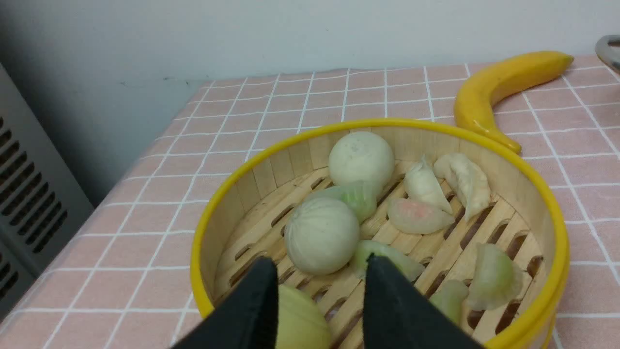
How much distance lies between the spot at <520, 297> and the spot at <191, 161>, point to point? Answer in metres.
About 0.34 metres, straight-line.
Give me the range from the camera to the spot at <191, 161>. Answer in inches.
That's 19 inches.
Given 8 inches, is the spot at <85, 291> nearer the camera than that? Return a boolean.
False
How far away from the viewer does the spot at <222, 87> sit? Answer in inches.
Estimated at 25 inches.
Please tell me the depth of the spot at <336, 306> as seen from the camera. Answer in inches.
11 inches from the camera.
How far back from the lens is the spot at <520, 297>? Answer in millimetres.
Looks like 261 millimetres.
